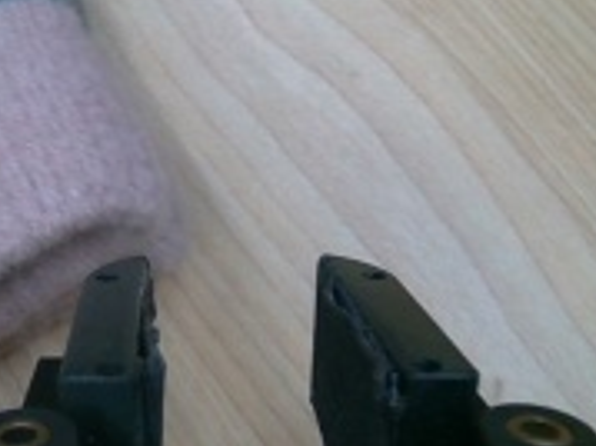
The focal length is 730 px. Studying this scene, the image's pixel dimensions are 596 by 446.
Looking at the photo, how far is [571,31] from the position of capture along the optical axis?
0.612ft

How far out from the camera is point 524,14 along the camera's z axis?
0.18 meters

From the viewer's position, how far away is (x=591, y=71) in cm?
18.5

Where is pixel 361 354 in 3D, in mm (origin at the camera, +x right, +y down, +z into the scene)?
(7, 15, 83)

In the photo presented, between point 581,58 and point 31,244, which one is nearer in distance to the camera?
point 31,244

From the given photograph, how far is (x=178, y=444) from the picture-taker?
0.14 metres

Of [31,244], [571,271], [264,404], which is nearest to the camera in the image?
[31,244]

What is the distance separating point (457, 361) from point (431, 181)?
96mm

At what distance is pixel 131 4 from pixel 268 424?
0.328ft

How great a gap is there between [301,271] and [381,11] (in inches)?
2.59

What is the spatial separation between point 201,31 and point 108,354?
0.11 meters

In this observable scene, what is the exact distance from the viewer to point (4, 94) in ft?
0.45

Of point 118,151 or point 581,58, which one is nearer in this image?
point 118,151

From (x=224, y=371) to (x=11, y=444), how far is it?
0.284 feet

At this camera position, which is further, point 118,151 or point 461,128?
point 461,128

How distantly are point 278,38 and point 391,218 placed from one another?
49 millimetres

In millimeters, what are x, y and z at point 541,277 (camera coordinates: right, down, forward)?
(52, 12, 169)

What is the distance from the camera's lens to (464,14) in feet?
0.60

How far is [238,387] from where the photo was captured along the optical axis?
149 millimetres

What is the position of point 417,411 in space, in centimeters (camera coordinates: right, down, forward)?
(1.2, 1.9, 7.4)

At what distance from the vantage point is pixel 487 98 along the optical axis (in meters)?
0.18

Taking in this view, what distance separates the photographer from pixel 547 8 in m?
0.19

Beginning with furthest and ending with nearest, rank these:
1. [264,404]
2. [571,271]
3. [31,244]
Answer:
1. [571,271]
2. [264,404]
3. [31,244]
